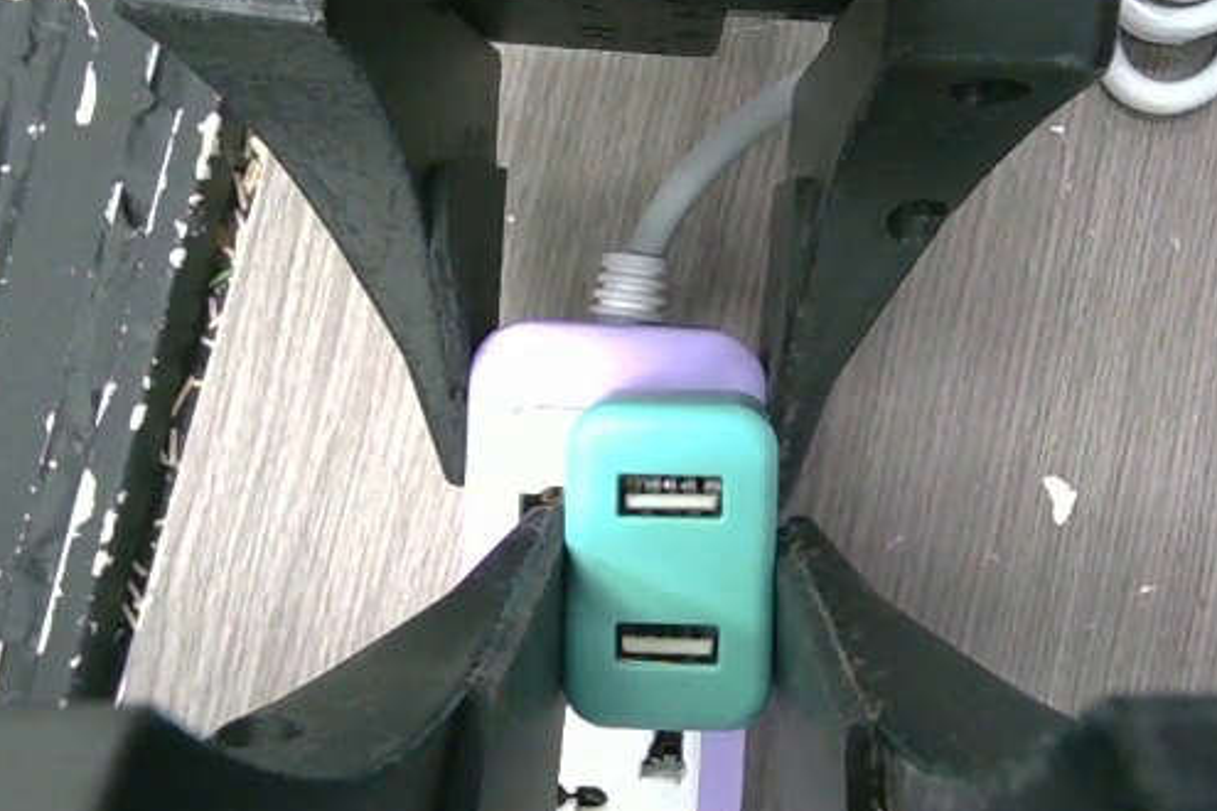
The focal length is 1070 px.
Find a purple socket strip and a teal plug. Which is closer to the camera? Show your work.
Purple socket strip: pixel (566, 360), depth ≈ 17.1 cm
Teal plug: pixel (674, 455), depth ≈ 12.6 cm
Compare the depths: 12.6 < 17.1
Closer: teal plug
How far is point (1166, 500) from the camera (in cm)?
23.3
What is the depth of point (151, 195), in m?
0.24
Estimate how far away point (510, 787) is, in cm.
9.3
